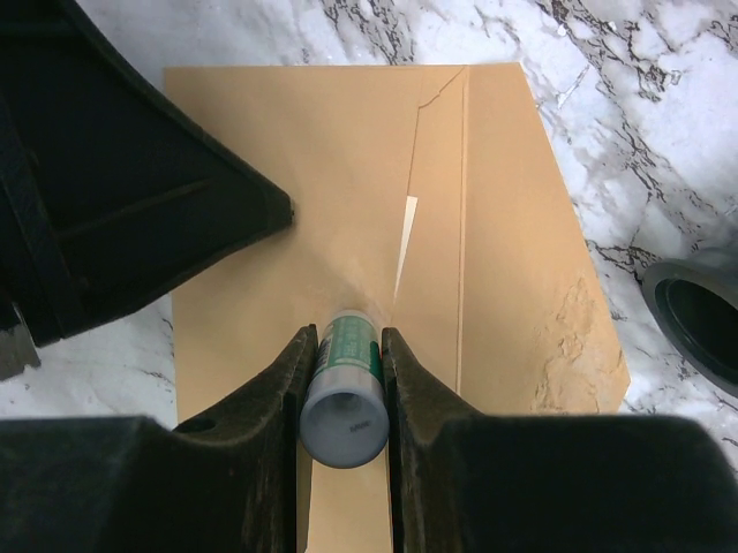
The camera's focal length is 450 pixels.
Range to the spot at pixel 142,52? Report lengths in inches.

~6.4 in.

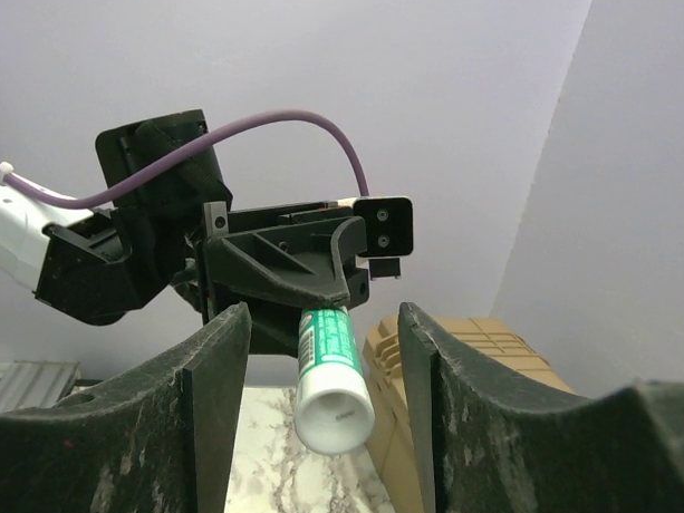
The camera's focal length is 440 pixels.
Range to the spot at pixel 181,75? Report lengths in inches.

~23.5 in.

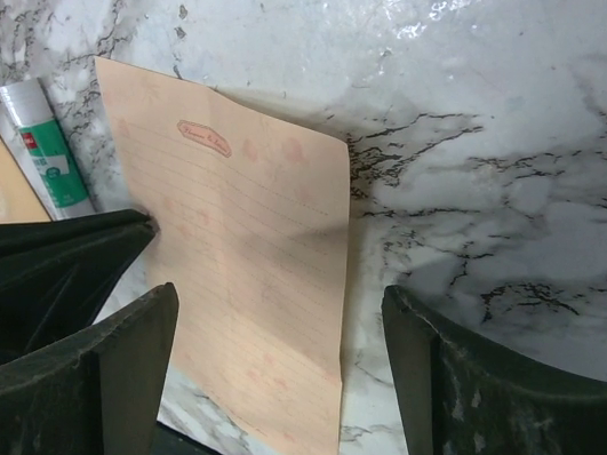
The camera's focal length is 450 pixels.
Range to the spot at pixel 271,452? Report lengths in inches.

~10.9 in.

